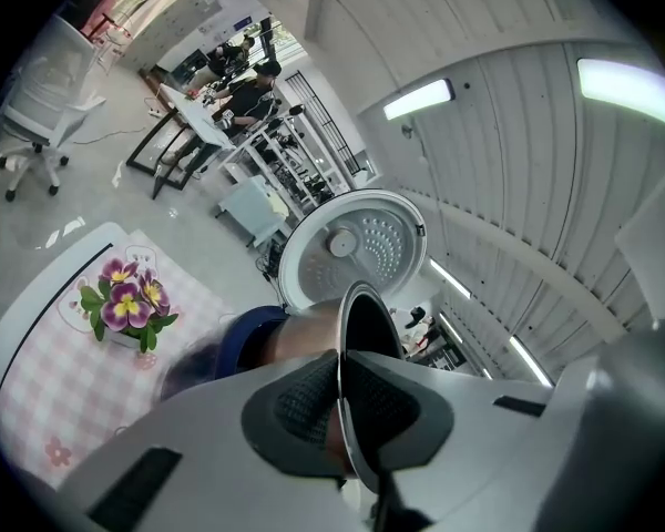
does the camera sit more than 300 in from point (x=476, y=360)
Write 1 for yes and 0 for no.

0

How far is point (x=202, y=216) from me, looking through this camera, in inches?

Depth: 61 in.

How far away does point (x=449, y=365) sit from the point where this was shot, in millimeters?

Its depth is about 3855 mm.

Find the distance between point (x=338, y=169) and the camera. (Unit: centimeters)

About 325 cm from the camera.

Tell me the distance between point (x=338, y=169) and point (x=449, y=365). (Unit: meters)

roughly 5.94 m

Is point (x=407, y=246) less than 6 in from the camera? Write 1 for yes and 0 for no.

0

